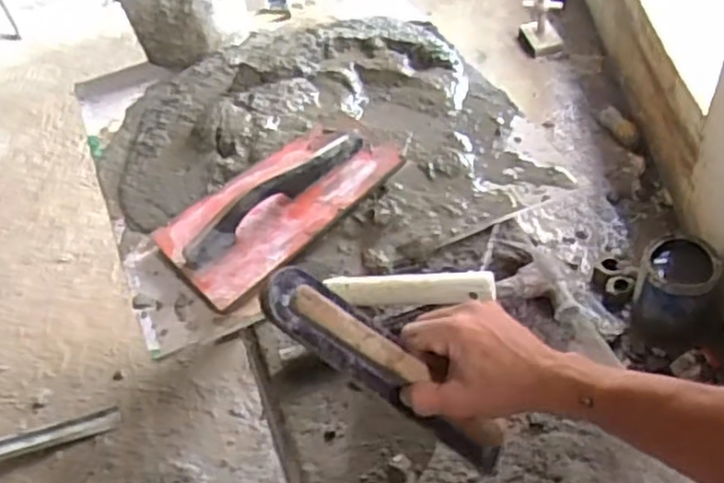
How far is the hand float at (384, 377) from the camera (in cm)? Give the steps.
Edge pixels: (267, 280), (501, 449)
Real size ~ 20.9 cm
Size in the image = sqrt((501 - 267)**2 + (449 - 280)**2) = 289 px
Focal length ~ 720 px
Distance from the camera = focal length * real size / size in the image = 720 * 20.9 / 289 = 52.1 cm
